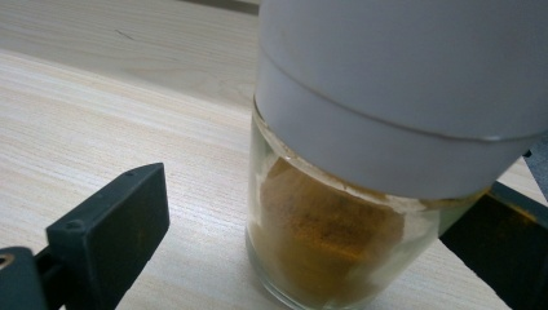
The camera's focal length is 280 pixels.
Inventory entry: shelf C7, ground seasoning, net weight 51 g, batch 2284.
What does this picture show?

A clear jar with a pale grey-white lid and brownish-orange powder inside stands on a light wood-grain surface, with dark gripper fingers on either side.

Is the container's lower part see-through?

Yes, it's clear.

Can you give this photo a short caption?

Jar of brownish-orange powder between gripper fingers

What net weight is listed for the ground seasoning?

The listed net weight is 51 g.

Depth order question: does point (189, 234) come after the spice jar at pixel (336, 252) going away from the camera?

Yes.

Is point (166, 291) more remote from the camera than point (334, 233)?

Yes.

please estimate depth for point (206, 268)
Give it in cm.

Approx. 12.8 centimeters.

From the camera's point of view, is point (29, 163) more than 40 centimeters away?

No.

